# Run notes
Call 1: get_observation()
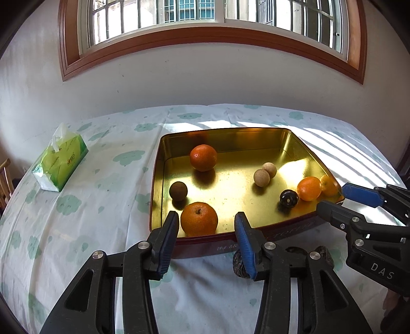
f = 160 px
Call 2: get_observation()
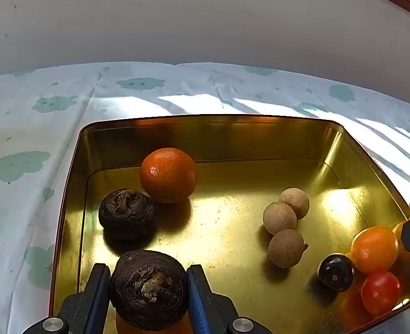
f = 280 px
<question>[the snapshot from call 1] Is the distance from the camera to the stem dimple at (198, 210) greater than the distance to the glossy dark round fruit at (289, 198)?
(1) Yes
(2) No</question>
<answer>(2)</answer>
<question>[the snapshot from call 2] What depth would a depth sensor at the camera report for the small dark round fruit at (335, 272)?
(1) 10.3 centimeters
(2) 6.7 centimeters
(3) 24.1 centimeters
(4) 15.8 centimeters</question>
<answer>(4)</answer>
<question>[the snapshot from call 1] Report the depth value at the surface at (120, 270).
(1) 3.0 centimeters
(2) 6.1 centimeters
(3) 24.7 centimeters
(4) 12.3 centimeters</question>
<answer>(2)</answer>
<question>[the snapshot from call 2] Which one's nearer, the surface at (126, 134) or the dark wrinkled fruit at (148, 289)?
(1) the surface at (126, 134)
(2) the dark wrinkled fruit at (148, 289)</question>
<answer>(2)</answer>
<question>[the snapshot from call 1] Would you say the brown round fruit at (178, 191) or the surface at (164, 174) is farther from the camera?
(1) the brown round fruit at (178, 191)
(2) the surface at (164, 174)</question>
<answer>(2)</answer>
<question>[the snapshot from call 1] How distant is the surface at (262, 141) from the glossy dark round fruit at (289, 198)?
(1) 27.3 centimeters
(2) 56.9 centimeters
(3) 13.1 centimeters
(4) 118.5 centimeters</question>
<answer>(3)</answer>
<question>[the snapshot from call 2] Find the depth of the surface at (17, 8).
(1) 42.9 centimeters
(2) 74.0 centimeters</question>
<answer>(1)</answer>
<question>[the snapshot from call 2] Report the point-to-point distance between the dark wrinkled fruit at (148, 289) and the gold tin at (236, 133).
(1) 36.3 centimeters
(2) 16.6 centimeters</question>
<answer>(2)</answer>
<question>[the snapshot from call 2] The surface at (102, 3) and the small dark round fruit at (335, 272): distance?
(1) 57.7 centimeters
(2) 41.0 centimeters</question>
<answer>(1)</answer>
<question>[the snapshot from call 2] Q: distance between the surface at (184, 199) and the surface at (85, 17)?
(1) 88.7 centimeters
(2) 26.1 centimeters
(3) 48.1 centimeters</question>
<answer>(3)</answer>
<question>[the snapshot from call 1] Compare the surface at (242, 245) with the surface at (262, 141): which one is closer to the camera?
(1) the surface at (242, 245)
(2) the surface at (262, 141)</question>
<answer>(1)</answer>
